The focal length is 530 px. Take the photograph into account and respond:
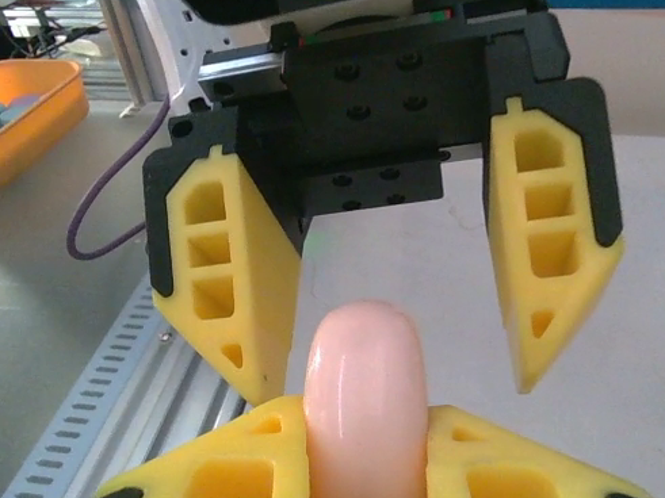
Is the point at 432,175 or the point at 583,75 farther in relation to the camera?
the point at 583,75

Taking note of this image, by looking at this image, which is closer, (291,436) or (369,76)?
(291,436)

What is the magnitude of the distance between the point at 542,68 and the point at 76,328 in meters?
0.440

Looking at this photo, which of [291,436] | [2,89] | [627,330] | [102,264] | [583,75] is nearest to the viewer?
[291,436]

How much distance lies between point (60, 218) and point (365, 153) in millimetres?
512

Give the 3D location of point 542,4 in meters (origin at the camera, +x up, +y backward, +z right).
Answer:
(0.063, -0.131, 0.054)

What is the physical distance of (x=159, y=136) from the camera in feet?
2.243

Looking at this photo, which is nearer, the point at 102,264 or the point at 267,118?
the point at 267,118

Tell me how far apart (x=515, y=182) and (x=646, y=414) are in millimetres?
318

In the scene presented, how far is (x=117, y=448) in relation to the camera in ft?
1.206

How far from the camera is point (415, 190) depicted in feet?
0.571

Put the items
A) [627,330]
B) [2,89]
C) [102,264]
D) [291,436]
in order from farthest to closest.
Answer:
[2,89] → [102,264] → [627,330] → [291,436]

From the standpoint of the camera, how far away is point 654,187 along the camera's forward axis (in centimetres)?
54.0

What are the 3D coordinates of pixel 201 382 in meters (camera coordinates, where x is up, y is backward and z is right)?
(-0.099, -0.404, -0.097)

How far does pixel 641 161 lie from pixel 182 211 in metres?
0.597

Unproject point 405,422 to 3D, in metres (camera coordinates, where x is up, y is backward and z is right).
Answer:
(-0.025, -0.076, 0.011)

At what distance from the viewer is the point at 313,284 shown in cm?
47.3

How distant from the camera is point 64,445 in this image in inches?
14.68

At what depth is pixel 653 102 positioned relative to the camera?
664 mm

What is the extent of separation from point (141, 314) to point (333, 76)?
37.5 cm

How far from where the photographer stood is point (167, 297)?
0.426 feet

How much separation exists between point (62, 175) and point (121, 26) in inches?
8.73

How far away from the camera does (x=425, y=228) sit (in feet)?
1.707
